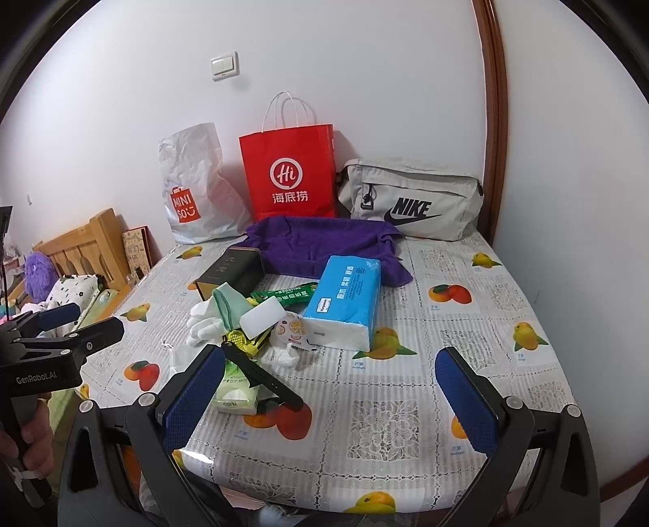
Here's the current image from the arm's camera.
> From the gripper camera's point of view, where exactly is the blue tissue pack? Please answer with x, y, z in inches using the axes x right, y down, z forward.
[0.5, 2.0, 12.5]
